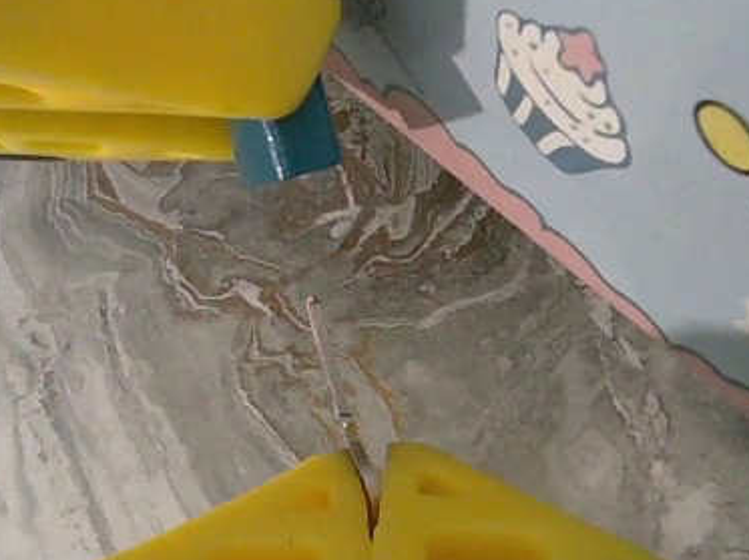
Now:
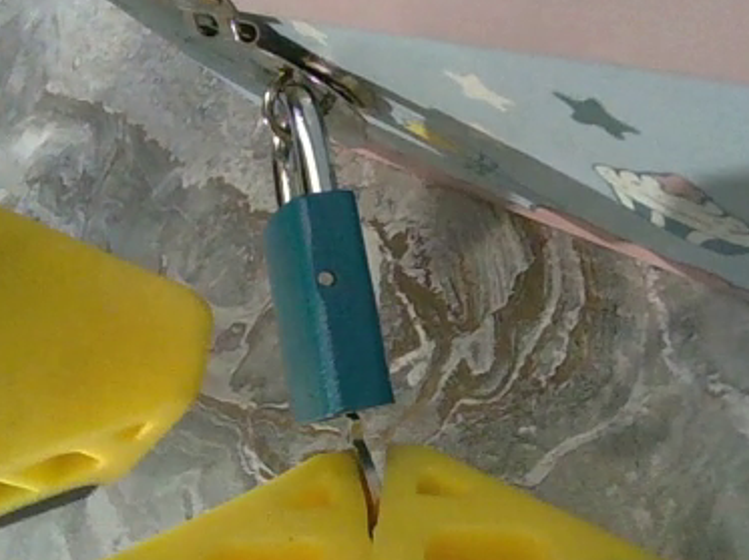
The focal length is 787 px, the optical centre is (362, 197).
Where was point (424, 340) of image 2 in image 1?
[352, 203]
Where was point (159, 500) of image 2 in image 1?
[72, 292]
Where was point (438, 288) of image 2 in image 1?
[372, 163]
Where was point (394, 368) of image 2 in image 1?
[321, 220]
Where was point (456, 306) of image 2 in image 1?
[385, 182]
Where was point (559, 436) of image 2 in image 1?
[453, 296]
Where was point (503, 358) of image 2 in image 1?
[418, 230]
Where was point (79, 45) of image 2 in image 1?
out of view
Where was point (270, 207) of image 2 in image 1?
hidden
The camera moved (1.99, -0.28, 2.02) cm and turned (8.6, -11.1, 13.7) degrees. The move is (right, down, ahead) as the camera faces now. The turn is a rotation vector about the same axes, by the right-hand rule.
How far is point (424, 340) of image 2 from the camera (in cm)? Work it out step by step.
Same point in image 1: (352, 203)
Lens distortion: small
Without the rotation = (352, 203) rotated by (-8.6, 11.1, -13.7) degrees = (522, 306)
Disparity in x = 522 - 424 = 98 px
Pixels from centre = 522 - 362 = 160 px
Depth = (focal length * move right - pixels from centre * move ahead) / disparity = (787 * 1.99 - 160 * 2.02) / 98 = (1566.13 - 323.2) / 98 = 1242.93 / 98 = 12.7 cm
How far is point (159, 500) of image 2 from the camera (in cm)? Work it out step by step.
Same point in image 1: (72, 292)
Lens distortion: small
Without the rotation = (72, 292) rotated by (-8.6, 11.1, -13.7) degrees = (271, 455)
Disparity in x = 271 - 159 = 112 px
Pixels from centre = 271 - 362 = -91 px
Depth = (focal length * move right - pixels from centre * move ahead) / disparity = (787 * 1.99 - (-91) * 2.02) / 112 = (1566.13 - (-183.82)) / 112 = 1749.95 / 112 = 15.6 cm
